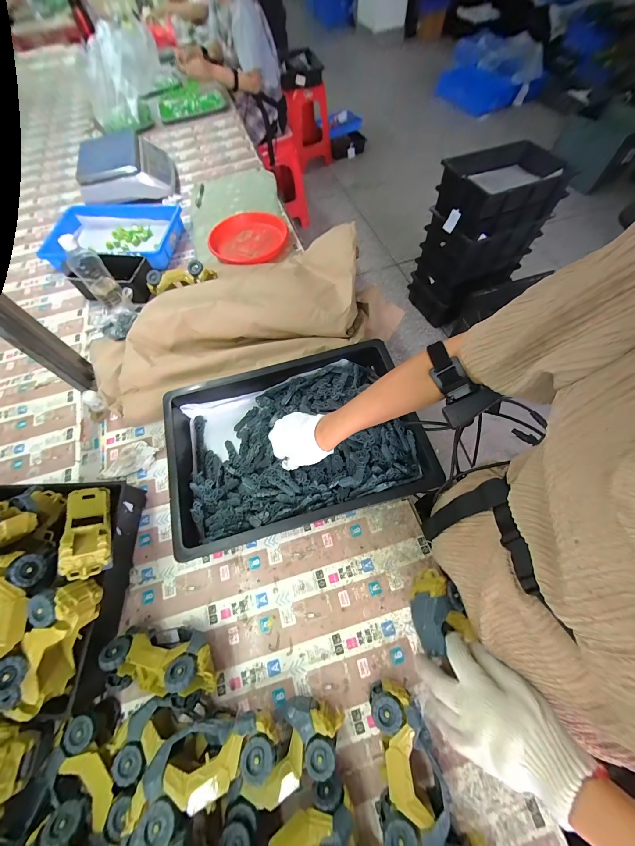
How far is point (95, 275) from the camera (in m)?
0.613
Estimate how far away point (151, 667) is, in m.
0.386
